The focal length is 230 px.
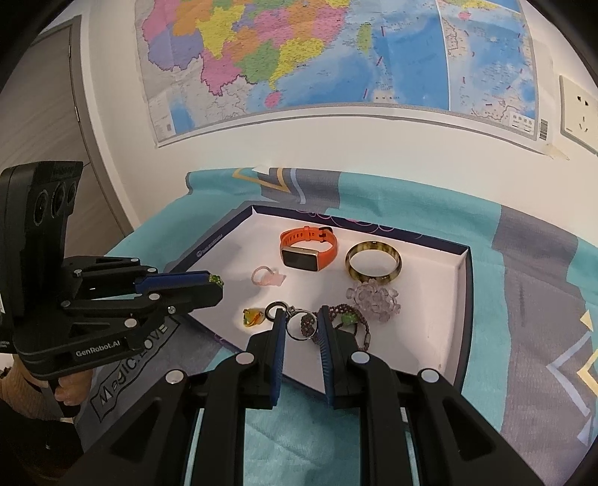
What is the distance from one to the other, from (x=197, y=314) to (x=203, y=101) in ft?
1.493

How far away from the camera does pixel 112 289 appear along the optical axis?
0.128 meters

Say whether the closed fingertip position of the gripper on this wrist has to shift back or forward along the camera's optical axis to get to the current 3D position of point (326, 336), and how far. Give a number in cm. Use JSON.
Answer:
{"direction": "back", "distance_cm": 3.3}

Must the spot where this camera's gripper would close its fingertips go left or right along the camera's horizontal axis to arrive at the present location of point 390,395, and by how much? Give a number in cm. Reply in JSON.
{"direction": "right", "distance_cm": 2.7}

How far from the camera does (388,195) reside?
311 mm

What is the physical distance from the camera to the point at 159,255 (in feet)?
1.077

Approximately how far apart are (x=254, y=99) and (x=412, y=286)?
394 millimetres

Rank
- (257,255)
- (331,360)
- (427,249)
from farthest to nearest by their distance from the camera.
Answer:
1. (257,255)
2. (427,249)
3. (331,360)

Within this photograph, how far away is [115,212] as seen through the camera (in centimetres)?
103.9

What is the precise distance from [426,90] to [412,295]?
25.8cm

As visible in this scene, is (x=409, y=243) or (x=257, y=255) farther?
(x=257, y=255)

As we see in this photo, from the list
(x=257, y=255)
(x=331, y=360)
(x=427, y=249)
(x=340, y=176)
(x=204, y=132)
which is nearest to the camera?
(x=331, y=360)

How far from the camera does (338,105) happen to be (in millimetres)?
281

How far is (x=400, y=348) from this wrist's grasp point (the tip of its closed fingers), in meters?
0.096

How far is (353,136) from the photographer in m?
0.304

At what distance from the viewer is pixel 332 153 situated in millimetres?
339

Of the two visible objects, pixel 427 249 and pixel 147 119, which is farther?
pixel 147 119

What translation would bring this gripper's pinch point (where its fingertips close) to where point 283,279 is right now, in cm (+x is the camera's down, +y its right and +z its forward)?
(-1.4, -1.9, 11.7)

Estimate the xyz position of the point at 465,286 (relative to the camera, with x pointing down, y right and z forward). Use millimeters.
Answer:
(27, 158, 177)

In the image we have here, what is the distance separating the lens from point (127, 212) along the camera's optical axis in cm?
110.9

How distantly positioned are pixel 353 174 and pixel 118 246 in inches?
19.36

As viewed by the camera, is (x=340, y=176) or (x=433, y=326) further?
(x=340, y=176)

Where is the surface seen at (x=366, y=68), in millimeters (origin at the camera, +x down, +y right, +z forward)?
(-258, 90, 221)

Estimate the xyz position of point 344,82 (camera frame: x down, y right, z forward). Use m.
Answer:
(-0.251, 0.063, 0.251)

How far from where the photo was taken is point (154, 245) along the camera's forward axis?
356 millimetres

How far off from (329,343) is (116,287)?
156 millimetres

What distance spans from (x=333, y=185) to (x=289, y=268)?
0.171 metres
